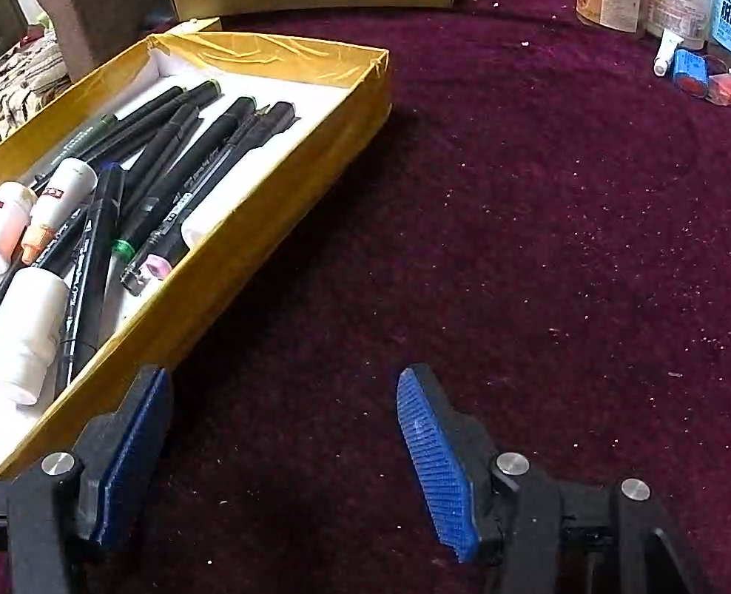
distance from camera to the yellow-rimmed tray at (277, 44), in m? Close to 0.275 m.
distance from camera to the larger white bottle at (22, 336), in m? Close to 0.154 m.
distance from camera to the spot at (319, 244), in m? Close to 0.213 m.
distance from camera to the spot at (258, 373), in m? Close to 0.175 m.
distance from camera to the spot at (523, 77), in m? Close to 0.301 m.
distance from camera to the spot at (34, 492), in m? Close to 0.056 m.
